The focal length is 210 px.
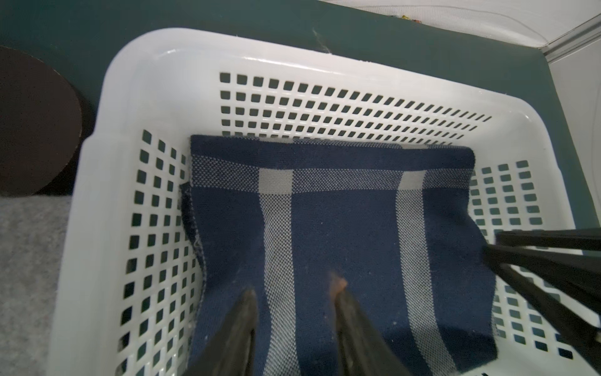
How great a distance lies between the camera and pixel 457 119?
19.6 centimetres

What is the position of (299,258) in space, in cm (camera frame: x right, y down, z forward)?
(0.1, 6.3, 19.0)

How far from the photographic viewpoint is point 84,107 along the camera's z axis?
173 mm

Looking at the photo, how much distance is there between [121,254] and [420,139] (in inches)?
10.04

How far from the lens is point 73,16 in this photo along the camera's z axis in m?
0.193

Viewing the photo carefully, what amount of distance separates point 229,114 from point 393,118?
0.142 meters

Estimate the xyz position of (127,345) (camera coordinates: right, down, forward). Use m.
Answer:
(-0.080, 0.071, 0.098)

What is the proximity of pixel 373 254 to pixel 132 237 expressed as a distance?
0.192 m

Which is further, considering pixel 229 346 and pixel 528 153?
pixel 528 153

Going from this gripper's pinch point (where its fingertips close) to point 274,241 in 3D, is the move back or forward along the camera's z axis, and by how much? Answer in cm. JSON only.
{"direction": "forward", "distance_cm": 9.0}

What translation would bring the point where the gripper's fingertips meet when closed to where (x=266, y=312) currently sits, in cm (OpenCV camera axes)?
(-2.6, 4.8, 7.6)

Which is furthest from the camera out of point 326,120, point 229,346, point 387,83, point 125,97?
point 326,120

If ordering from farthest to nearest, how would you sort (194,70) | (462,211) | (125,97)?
(462,211) > (194,70) > (125,97)

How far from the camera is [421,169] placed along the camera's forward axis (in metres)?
0.224

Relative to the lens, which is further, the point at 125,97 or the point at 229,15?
the point at 229,15

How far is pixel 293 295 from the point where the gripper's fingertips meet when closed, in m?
0.097

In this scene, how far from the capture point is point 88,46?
192 mm

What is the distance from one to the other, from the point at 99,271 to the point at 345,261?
17.5 centimetres

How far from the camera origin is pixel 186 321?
0.152m

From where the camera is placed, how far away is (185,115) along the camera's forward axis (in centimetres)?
15.0

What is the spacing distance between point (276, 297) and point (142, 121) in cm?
15.2

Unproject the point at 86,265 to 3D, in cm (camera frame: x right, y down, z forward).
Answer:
(-8.6, 3.1, 8.5)

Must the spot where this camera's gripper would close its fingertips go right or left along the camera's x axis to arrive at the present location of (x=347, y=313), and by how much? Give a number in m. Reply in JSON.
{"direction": "right", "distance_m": 0.018}

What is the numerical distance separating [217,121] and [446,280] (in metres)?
0.258

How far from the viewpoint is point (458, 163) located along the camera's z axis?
0.228 m

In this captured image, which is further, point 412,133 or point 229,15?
point 229,15

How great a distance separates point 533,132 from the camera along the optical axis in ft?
0.611
